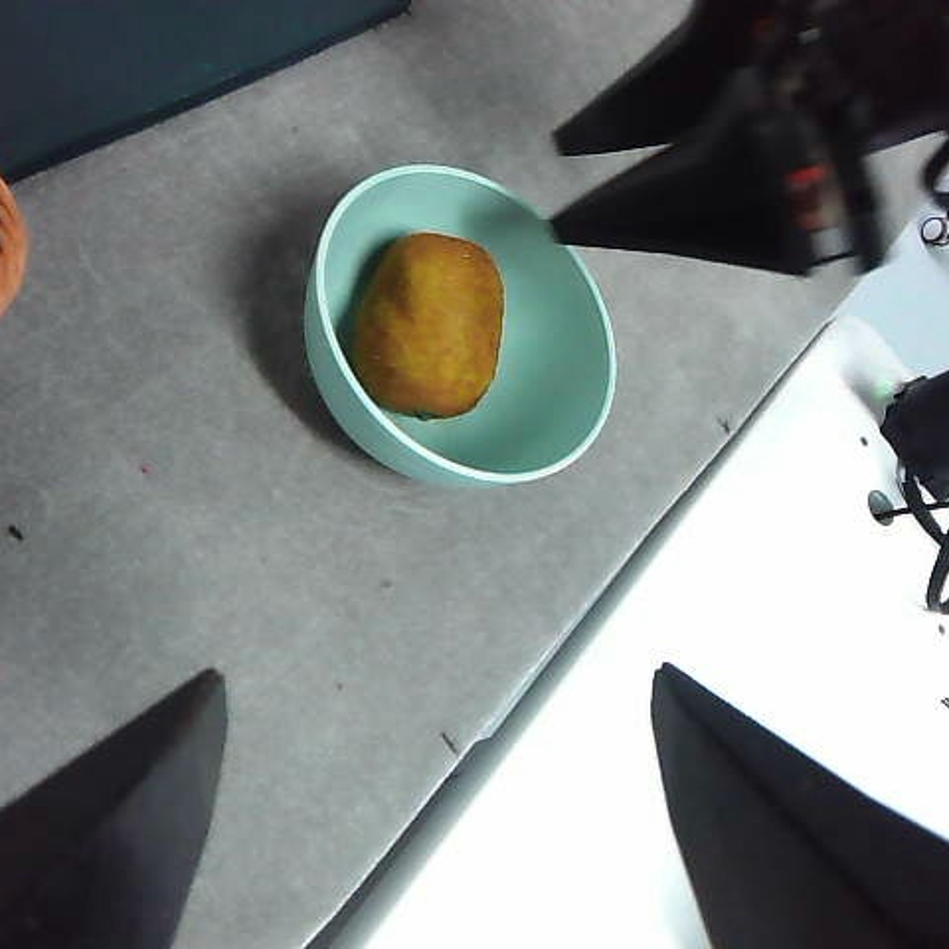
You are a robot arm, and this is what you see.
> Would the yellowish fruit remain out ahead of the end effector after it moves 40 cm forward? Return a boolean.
False
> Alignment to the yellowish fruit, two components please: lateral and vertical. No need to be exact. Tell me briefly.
Adjust 1 cm left and 1 cm up.
